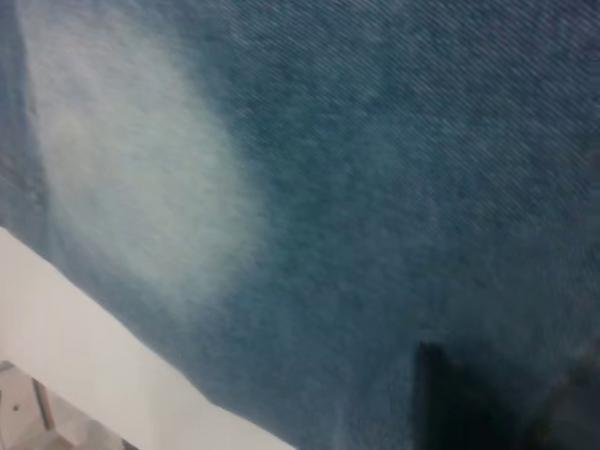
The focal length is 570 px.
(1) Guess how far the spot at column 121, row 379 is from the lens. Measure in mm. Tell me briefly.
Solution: It's 267 millimetres away.
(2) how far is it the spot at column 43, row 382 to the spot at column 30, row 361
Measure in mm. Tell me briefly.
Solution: About 16 millimetres, straight-line.
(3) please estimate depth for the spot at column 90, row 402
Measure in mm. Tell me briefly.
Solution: The spot at column 90, row 402 sits about 300 millimetres away.
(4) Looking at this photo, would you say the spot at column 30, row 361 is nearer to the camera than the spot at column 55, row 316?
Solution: nope
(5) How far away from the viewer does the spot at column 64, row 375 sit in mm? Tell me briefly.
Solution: I'd estimate 314 millimetres.
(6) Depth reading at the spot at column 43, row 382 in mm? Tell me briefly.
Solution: Maybe 339 millimetres.
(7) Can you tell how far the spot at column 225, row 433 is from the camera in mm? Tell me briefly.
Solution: Estimated at 220 millimetres.
